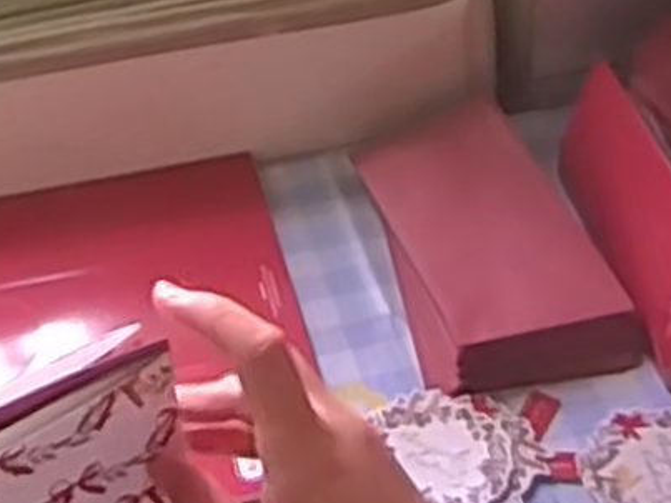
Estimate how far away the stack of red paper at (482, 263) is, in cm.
63.2
